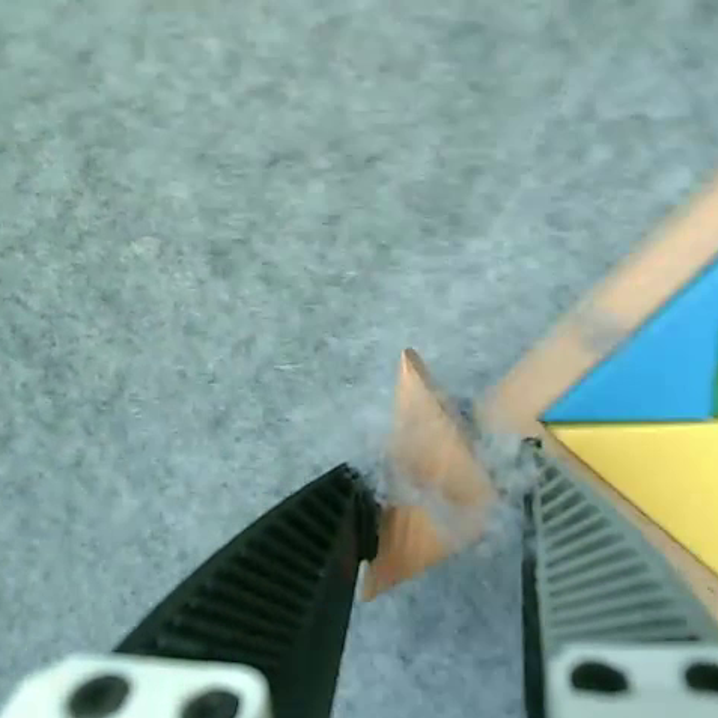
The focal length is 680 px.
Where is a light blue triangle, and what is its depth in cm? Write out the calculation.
Pixel: (657, 377)
Endpoints: (636, 334), (710, 417)
Apparent size = √((710 − 636)² + (417 − 334)²) = 111 px
Physical size ≈ 2.3 cm
Distance = focal length × physical size ÷ apparent size = 680 × 2.3 ÷ 111 = 14.1 cm
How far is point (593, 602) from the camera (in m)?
0.088
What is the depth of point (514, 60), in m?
0.123
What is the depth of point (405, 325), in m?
0.143
